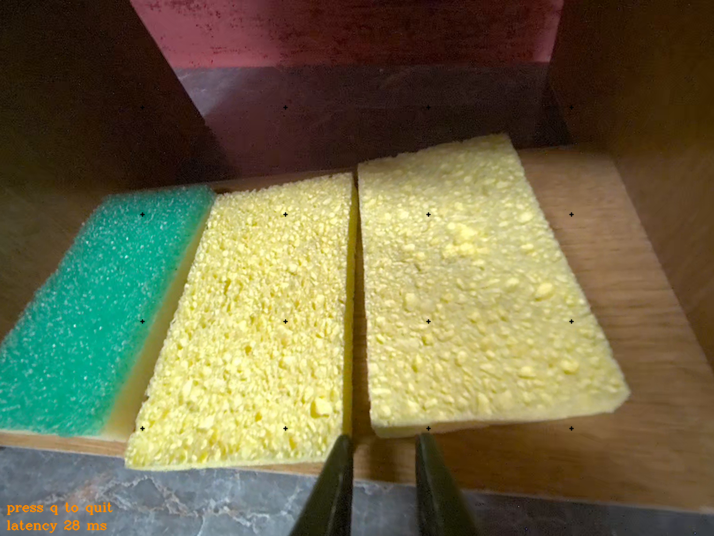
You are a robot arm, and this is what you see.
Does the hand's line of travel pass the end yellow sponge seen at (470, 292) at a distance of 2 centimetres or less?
No

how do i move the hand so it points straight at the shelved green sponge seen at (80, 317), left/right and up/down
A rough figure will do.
13 centimetres to the left and 1 centimetre up

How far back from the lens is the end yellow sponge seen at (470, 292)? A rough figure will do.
11 centimetres

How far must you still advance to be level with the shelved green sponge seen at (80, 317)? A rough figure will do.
5 centimetres

